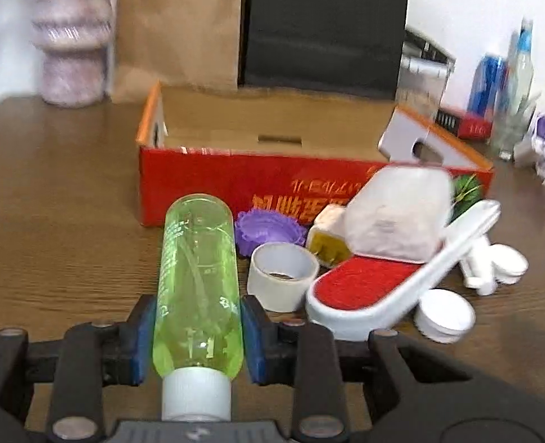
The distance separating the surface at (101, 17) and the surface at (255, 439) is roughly 0.654 metres.
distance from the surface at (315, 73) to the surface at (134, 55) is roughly 0.295 metres
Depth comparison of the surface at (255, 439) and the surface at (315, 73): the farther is the surface at (315, 73).
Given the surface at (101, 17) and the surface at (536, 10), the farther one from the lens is the surface at (536, 10).
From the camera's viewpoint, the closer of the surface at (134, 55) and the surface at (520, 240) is the surface at (520, 240).
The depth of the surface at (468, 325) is 0.257 metres.
